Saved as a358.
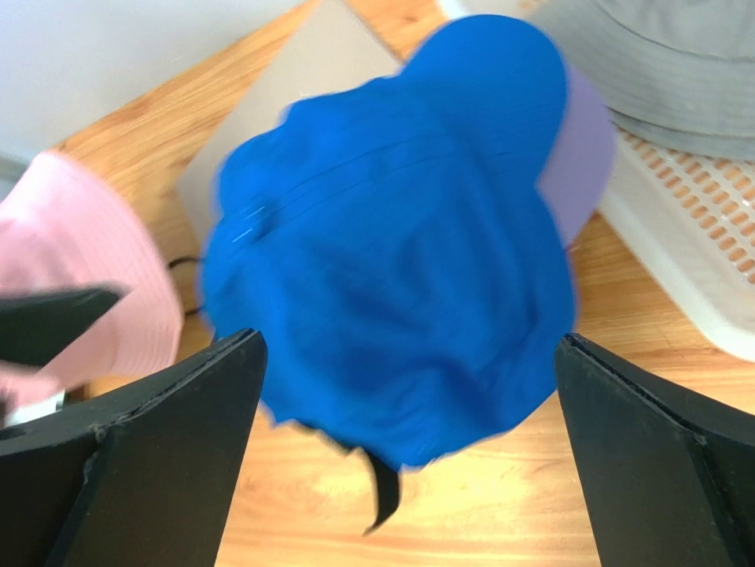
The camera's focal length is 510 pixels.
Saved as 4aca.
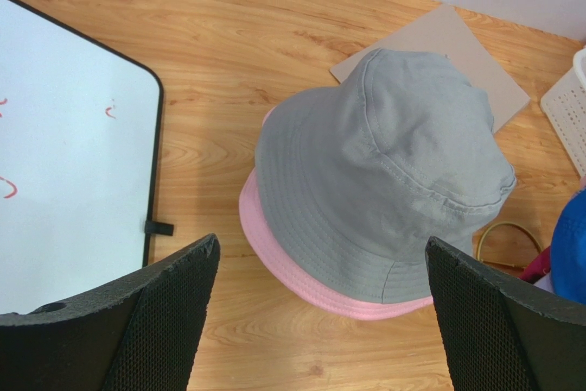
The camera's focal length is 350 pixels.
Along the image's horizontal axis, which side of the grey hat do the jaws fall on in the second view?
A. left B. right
A
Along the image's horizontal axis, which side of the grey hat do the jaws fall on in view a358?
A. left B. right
A
